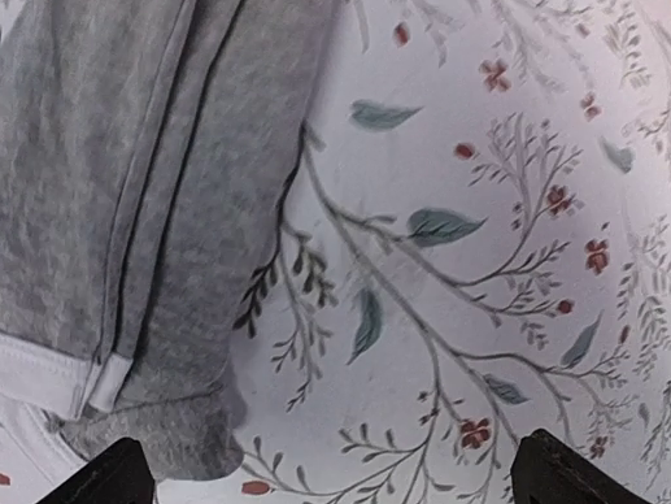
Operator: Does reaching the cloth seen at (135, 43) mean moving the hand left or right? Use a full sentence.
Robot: The cloth seen at (135, 43) is positioned to the gripper's left.
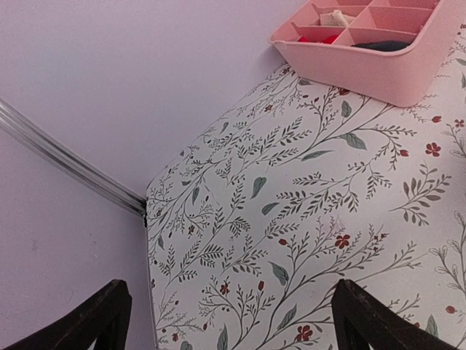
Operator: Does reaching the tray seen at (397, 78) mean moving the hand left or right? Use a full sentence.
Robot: The tray seen at (397, 78) is positioned to the gripper's right.
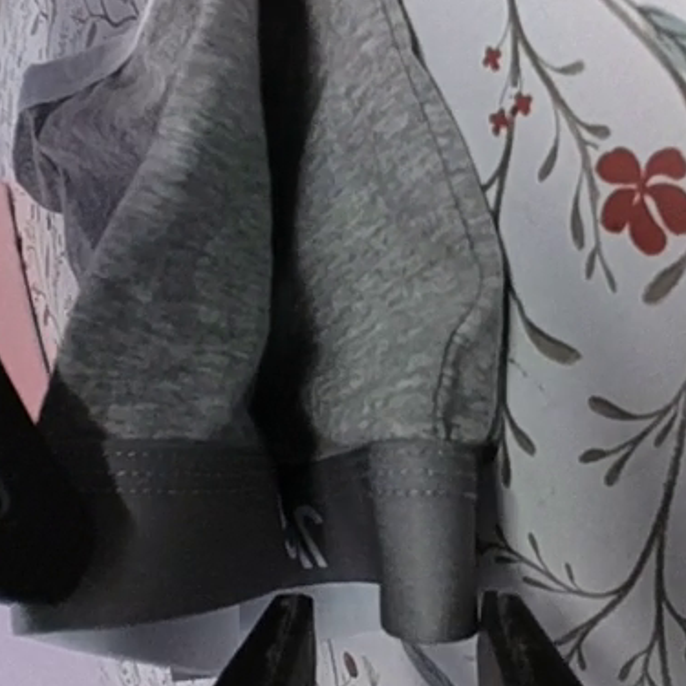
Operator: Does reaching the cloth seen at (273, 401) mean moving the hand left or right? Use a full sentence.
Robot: The cloth seen at (273, 401) is positioned to the gripper's left.
